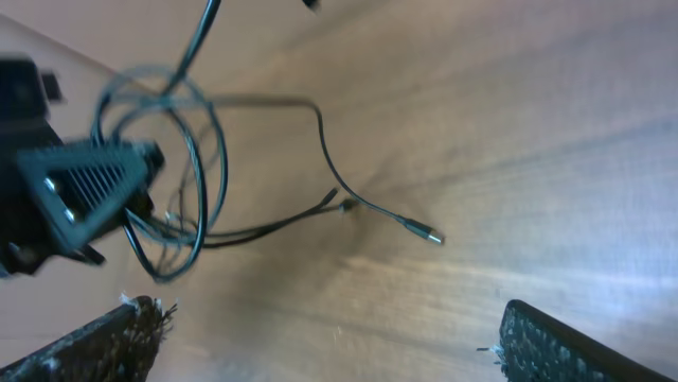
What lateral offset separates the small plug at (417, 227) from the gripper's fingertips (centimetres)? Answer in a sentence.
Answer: Relative to the jaws, the side-to-side position of the small plug at (417, 227) is 8.5 centimeters to the right.
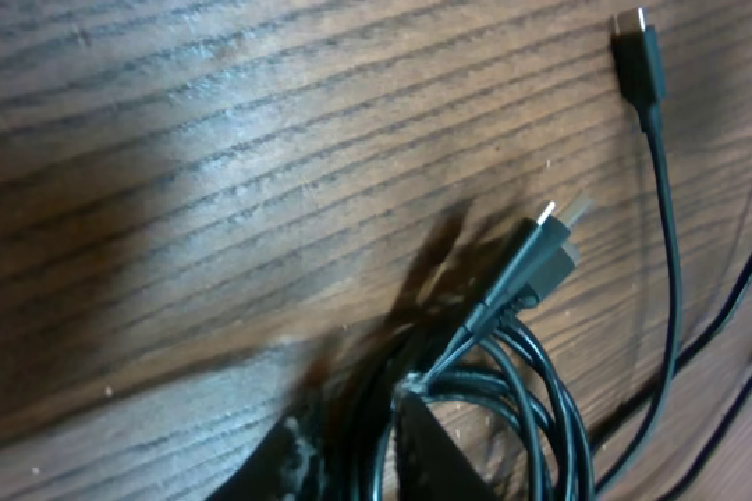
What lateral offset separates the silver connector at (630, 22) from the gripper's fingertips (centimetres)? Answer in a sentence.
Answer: Relative to the jaws, the side-to-side position of the silver connector at (630, 22) is 8.8 centimeters to the right.
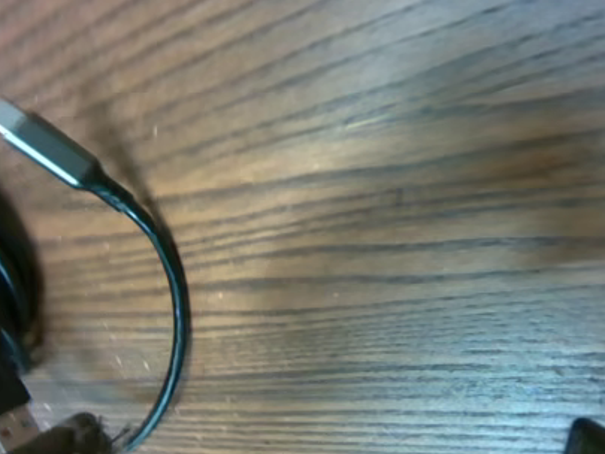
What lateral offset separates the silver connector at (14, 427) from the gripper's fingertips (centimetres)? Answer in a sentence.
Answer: Relative to the jaws, the side-to-side position of the silver connector at (14, 427) is 11.8 centimeters to the left.
